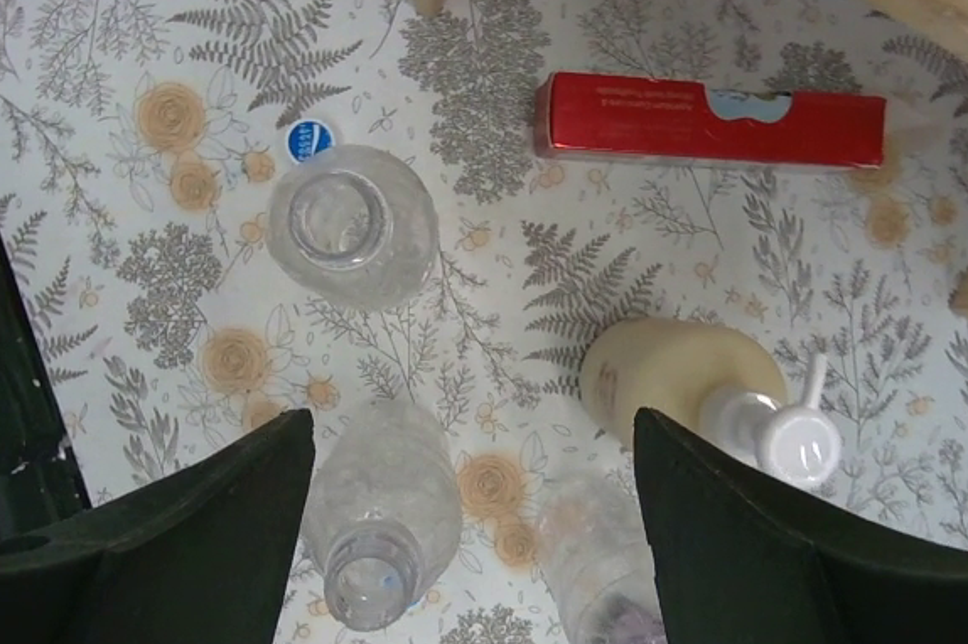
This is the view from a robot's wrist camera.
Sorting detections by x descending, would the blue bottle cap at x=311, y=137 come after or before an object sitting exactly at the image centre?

after

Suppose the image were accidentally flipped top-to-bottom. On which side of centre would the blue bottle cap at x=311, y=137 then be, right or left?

left

